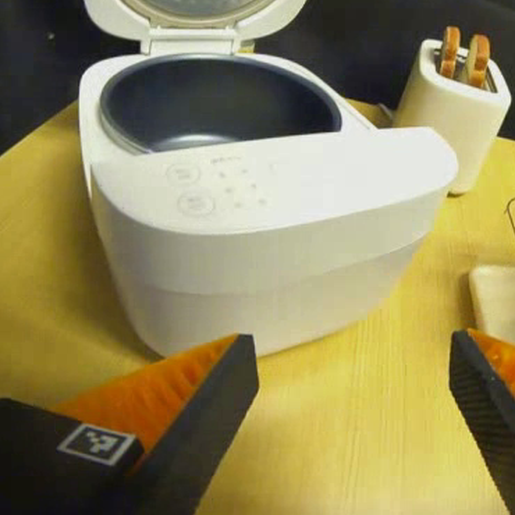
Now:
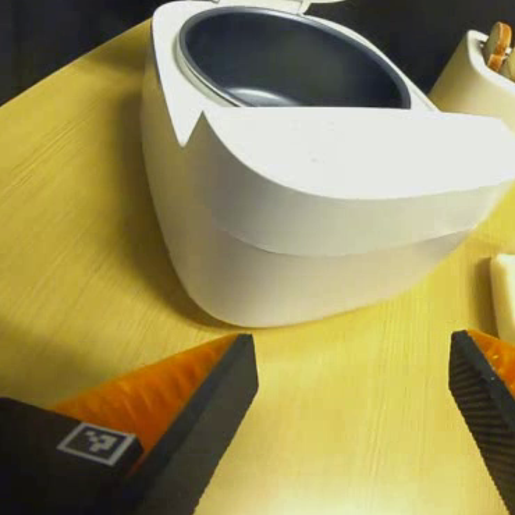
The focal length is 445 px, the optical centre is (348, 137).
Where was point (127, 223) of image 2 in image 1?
[88, 276]
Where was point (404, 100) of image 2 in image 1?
[335, 123]
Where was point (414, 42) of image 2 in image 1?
[374, 60]
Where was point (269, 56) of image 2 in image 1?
[199, 100]
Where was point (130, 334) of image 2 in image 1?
[100, 382]
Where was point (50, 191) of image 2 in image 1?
[20, 253]
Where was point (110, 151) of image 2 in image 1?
[74, 209]
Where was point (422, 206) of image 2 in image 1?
[329, 235]
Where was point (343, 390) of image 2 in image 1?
[317, 424]
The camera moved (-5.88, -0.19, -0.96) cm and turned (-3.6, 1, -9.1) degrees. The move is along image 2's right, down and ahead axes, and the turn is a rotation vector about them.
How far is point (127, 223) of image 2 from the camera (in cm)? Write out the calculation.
Same point in image 1: (88, 276)
Lens distortion: too large to triangulate
Estimated depth ≈ 33.5 cm
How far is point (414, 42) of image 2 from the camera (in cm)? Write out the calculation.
Same point in image 1: (374, 60)
Lens distortion: too large to triangulate
Estimated depth ≈ 81.4 cm
